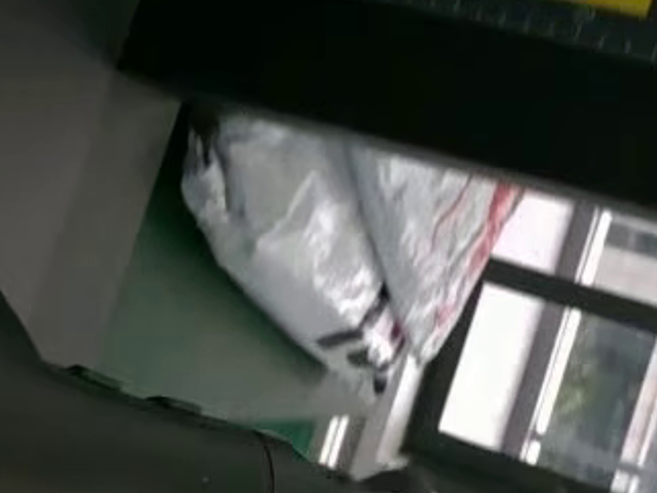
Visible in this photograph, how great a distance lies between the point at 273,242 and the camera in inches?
18.47

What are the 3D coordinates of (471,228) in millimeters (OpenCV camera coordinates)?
(100, -13, 605)

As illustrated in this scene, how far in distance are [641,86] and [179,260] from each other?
0.281 meters

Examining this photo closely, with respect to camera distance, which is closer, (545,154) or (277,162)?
(545,154)

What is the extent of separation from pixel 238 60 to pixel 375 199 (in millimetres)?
162

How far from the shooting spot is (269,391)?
61.7 centimetres

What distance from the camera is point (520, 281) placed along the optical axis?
2.550m

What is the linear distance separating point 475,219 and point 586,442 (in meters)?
1.972

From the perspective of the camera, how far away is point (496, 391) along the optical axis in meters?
2.520

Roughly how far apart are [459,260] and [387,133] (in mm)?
284

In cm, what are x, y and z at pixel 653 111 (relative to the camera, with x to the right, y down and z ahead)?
(11.0, -4.6, 28.5)

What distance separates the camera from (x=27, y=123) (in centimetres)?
36.1

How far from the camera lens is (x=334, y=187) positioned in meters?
0.498

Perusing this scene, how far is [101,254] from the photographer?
1.349ft

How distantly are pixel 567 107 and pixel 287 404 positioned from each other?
0.394m

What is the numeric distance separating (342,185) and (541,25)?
0.211 meters

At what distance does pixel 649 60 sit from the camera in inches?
11.27

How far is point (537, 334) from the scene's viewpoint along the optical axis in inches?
98.85

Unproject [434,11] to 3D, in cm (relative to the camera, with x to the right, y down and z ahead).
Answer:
(4.0, -8.7, 32.6)
